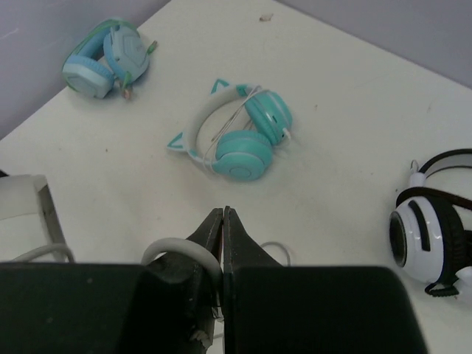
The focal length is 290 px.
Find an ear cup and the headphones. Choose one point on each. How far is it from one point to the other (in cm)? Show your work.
Ear cup: at (243, 150), depth ≈ 41.4 cm
Headphones: at (87, 77), depth ≈ 55.0 cm
Gap across the image ≈ 33.5 cm
Depth gap = 55.0 - 41.4 = 13.6 cm
Distance = sqrt(gap across the image^2 + depth gap^2) = sqrt(33.5^2 + 13.6^2) = 36.2 cm
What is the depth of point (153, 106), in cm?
59.3
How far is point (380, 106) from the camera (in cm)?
47.4
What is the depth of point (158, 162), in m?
0.53
